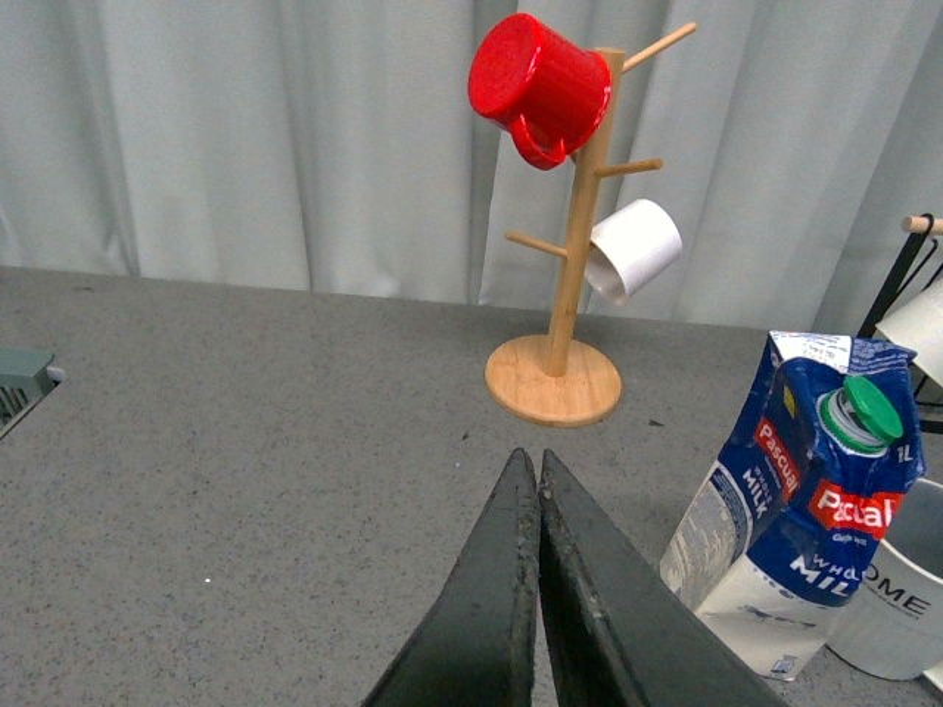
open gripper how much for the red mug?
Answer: 93 mm
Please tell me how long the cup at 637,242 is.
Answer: 90 mm
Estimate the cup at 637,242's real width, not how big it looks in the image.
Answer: 62 mm
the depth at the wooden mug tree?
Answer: 551 mm
